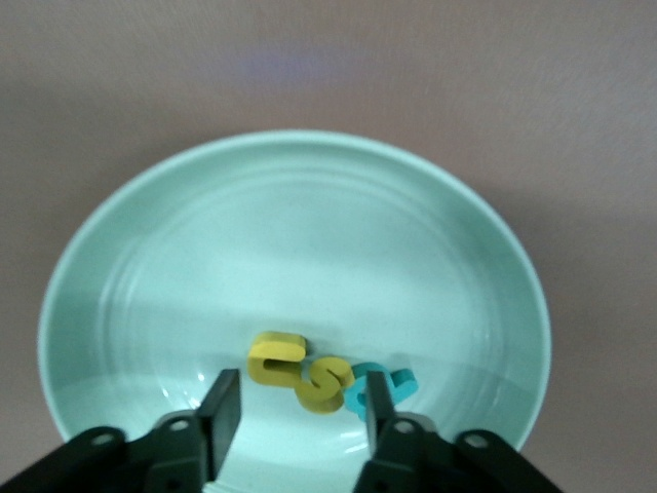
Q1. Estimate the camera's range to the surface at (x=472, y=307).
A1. about 164 mm

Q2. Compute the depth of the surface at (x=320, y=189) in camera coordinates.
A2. about 148 mm

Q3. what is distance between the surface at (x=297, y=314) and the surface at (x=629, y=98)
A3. about 154 mm

